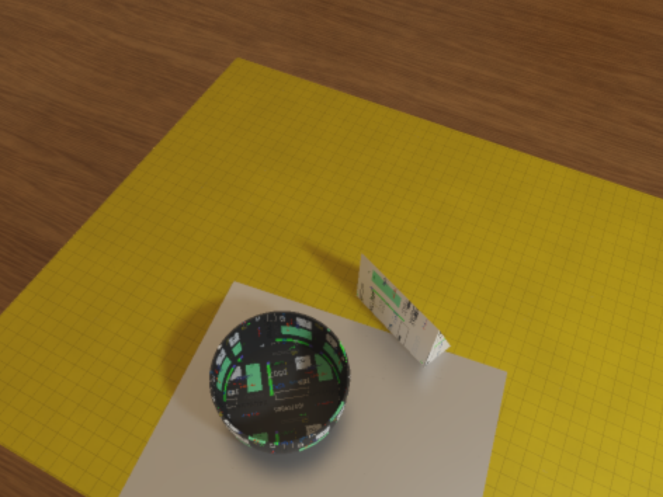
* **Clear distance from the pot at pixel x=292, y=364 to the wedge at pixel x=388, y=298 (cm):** 8.3
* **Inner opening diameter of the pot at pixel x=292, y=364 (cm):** 14.9
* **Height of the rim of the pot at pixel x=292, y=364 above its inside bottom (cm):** 6.6
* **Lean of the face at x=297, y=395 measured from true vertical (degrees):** 90
